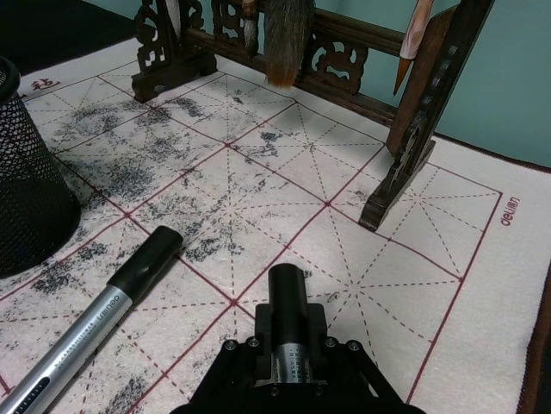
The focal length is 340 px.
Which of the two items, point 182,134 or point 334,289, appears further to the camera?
point 182,134

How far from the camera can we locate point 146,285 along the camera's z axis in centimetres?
18.7

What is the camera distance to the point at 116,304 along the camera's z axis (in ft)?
0.570

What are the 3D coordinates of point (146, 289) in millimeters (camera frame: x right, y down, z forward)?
(-71, 46, 189)

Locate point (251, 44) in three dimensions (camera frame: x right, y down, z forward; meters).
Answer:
(-0.017, -0.128, 0.266)

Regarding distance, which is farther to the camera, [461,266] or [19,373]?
[461,266]

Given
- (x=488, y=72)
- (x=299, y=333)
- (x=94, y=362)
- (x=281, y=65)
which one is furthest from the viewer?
(x=488, y=72)

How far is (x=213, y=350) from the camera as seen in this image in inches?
6.80

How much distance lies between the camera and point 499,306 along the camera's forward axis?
0.635 ft

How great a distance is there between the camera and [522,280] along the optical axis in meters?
0.206

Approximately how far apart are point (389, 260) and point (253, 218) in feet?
0.304

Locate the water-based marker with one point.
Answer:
(288, 297)

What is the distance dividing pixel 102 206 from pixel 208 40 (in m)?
0.169

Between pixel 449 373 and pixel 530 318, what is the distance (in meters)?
0.063

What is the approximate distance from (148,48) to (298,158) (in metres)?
0.177

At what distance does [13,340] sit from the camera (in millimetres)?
171

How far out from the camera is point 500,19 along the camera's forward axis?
0.251 metres

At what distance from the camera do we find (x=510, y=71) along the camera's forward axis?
26.4 cm
